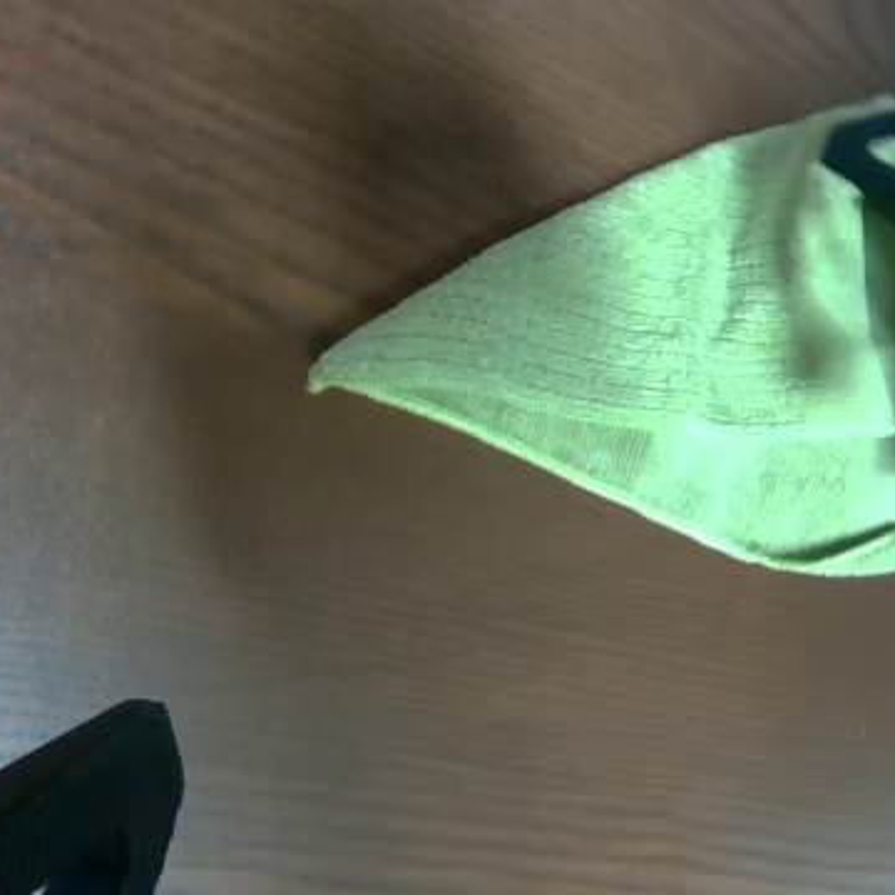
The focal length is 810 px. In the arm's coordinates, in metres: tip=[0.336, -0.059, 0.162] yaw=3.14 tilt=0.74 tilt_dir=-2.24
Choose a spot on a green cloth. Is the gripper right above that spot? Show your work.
Green cloth: at (712, 346)
Going straight down, the gripper lands at: (249, 609)
Offset right in the image ≈ 0.173 m
Offset up in the image ≈ 0.099 m
Image right, in the arm's axes = (cos(yaw), sin(yaw)) = (cos(3.14), sin(3.14)) = (-1.000, 0.002)
Image up, in the arm's axes = (-sin(yaw), cos(yaw)) = (-0.002, -1.000)
Move = offset right · image right + offset up · image up = 0.173 · (-1.000, 0.002) + 0.099 · (-0.002, -1.000) = (-0.173, -0.099) m
Target = tip + move = (0.336, -0.059) + (-0.173, -0.099) = (0.163, -0.158) m
Distance to move = √((-0.173)² + (-0.099)²) = 0.199 m
Lined up (within 0.02 m)? 0.199 ≥ 0.02, so no
